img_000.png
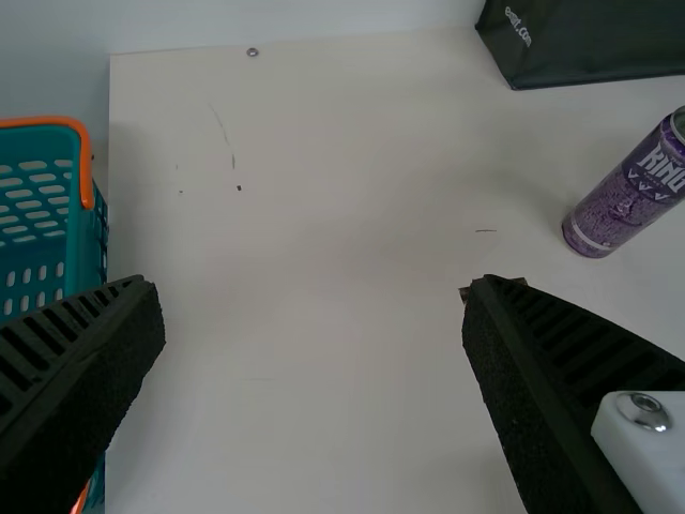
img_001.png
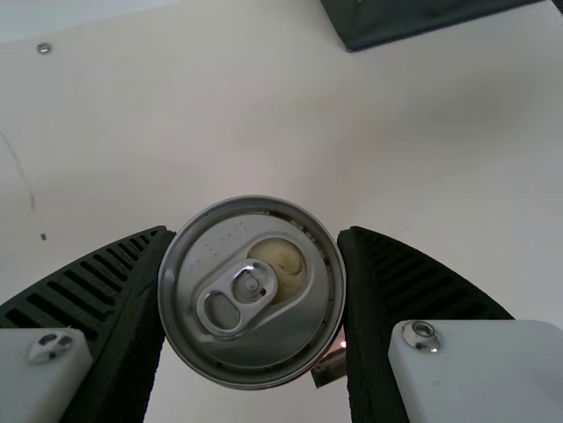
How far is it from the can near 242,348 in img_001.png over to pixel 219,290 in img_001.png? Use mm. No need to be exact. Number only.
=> 18
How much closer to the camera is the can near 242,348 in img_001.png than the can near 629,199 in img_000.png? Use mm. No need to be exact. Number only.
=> 249
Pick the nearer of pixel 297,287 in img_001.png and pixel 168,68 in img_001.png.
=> pixel 297,287 in img_001.png
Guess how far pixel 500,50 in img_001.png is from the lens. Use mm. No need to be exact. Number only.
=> 408
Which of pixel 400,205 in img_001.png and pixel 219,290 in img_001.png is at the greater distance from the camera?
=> pixel 400,205 in img_001.png
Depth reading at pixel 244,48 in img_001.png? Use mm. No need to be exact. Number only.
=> 382
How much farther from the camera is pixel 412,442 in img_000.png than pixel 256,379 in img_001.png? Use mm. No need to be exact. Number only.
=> 235
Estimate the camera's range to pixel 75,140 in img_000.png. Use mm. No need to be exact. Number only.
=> 371
